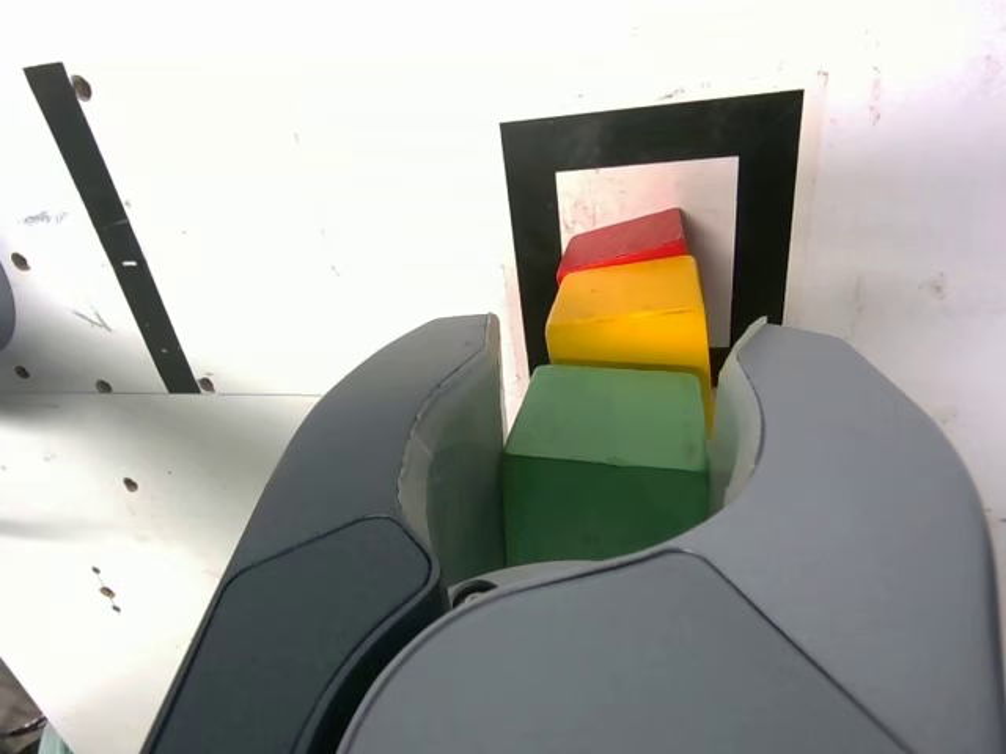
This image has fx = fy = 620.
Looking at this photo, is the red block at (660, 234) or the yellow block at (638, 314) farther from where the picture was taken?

the red block

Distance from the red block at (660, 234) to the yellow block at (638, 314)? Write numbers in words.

five centimetres

